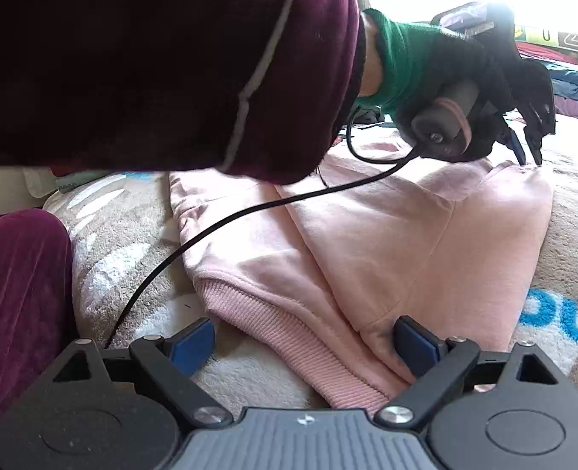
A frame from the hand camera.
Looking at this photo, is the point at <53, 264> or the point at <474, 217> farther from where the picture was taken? The point at <53, 264>
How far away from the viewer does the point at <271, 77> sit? 12.5cm
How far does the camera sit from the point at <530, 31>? 101.3cm
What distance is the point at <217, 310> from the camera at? 15.7cm
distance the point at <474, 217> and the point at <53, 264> 38.0cm
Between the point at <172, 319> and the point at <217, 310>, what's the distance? 3.7cm
